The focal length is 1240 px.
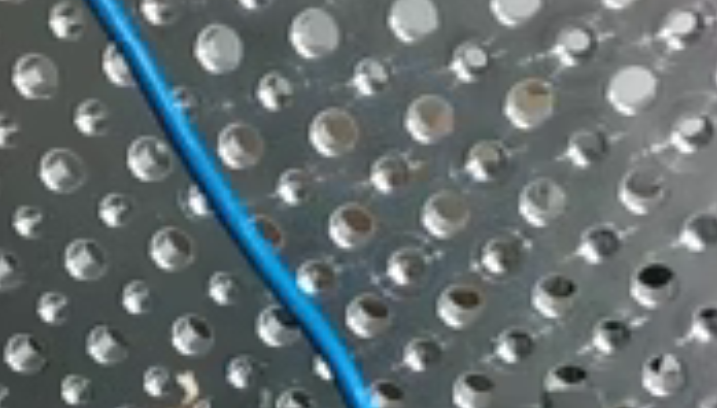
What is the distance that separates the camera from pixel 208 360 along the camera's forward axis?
0.273 metres

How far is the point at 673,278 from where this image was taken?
25.2 cm

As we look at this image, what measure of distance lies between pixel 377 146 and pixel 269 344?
0.051 meters

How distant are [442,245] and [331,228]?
0.024 m

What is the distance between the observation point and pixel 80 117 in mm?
263

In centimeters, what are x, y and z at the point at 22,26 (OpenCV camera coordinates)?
(-6.8, -3.6, 25.9)

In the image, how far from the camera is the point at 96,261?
0.276 meters

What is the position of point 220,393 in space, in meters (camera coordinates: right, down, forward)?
(-0.031, 0.042, 0.274)

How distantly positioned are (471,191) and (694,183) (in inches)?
1.72

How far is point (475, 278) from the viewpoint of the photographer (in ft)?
0.841

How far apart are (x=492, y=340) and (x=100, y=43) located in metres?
0.101

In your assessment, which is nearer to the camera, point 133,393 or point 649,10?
point 649,10

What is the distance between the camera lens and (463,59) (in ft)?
0.806

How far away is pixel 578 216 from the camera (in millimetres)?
249

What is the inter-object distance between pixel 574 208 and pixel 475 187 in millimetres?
20

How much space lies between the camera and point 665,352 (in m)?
0.254

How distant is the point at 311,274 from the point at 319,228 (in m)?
0.012

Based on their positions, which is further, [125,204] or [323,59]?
[125,204]

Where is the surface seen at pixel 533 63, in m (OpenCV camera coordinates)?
(0.034, -0.027, 0.243)

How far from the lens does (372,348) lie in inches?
10.43
